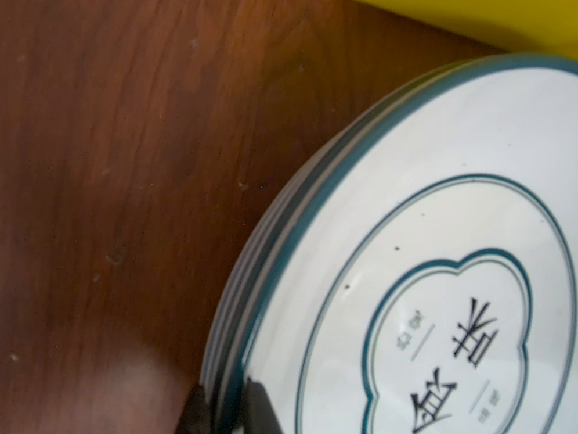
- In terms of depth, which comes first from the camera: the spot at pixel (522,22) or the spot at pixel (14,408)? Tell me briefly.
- The spot at pixel (14,408), it seems.
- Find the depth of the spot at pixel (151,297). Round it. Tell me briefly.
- Close to 12 centimeters.
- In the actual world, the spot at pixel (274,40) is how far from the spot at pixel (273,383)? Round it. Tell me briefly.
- Around 10 centimeters.
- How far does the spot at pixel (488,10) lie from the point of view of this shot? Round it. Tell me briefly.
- About 13 centimeters from the camera.
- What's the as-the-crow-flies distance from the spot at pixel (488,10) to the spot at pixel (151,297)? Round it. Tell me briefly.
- About 13 centimeters, straight-line.
